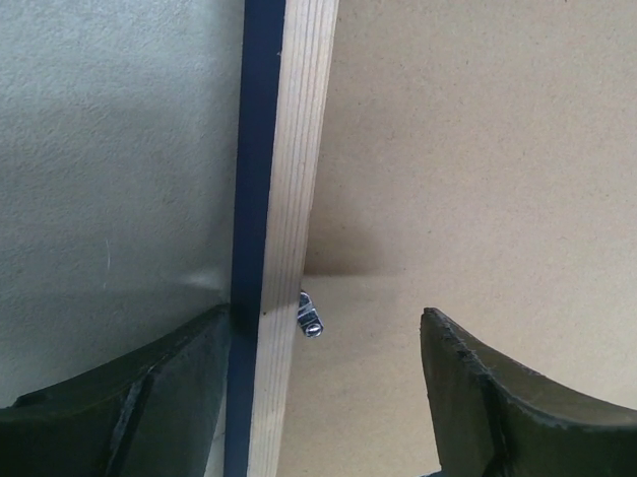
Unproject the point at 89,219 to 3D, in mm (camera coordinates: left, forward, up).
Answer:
(57, 112, 5)

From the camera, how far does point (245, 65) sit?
0.12 m

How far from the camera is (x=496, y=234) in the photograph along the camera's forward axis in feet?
0.65

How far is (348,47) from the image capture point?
128mm

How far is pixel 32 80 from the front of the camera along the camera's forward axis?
0.306 ft

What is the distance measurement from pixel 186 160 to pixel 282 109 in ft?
0.10

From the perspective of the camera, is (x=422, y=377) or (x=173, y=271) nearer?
(x=173, y=271)

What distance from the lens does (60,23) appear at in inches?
3.61

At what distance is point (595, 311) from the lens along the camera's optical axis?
0.28 meters

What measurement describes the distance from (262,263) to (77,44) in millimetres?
69

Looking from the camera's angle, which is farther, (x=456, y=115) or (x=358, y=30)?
(x=456, y=115)

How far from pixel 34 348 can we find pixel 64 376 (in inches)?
0.53

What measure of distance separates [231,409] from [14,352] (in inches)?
2.90

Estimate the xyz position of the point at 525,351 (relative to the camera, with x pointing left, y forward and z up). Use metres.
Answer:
(-0.127, 0.256, -0.069)

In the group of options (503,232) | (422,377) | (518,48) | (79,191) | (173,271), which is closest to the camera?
(79,191)

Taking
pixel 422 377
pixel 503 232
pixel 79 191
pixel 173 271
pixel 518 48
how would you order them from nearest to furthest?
pixel 79 191
pixel 173 271
pixel 518 48
pixel 503 232
pixel 422 377

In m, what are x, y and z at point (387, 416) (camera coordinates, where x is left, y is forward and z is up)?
(-0.036, 0.220, -0.091)

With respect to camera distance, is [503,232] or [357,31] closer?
[357,31]

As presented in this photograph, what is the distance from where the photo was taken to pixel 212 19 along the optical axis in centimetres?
10.8

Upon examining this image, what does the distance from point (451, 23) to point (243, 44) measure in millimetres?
70

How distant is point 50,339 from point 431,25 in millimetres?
144

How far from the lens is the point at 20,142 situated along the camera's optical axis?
9.7 centimetres

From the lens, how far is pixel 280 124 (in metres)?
0.12
